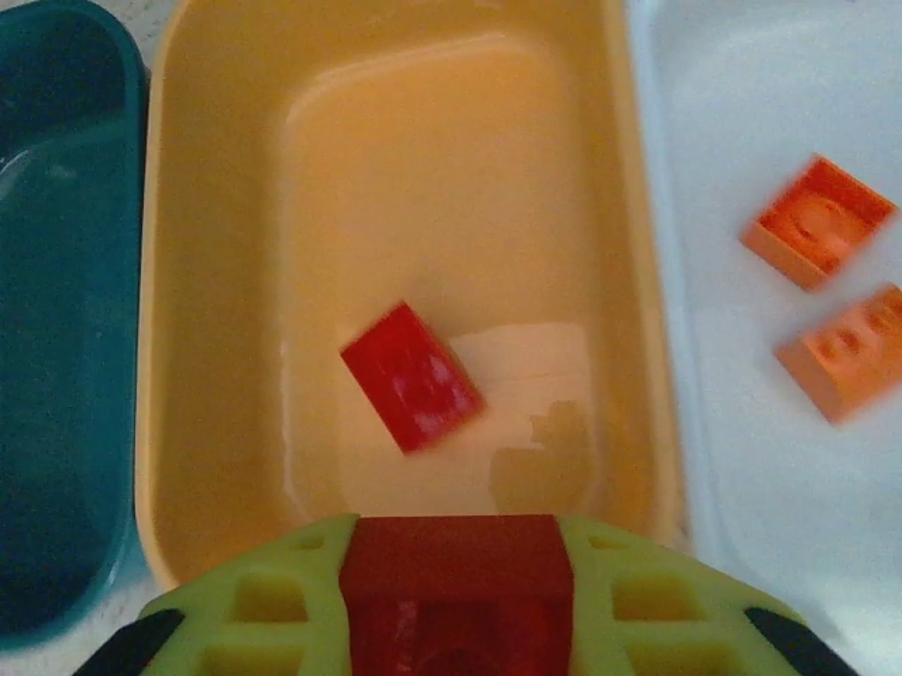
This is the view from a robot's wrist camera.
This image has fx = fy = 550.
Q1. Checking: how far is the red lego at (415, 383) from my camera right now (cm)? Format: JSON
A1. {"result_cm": 19.7}

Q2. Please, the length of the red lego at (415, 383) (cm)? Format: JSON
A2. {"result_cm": 4.8}

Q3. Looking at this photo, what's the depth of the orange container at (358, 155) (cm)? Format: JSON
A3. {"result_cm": 24.3}

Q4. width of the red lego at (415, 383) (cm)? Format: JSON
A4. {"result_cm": 3.3}

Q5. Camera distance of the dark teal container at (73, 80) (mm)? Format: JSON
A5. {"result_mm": 253}

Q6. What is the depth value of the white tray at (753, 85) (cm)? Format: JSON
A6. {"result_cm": 20.7}

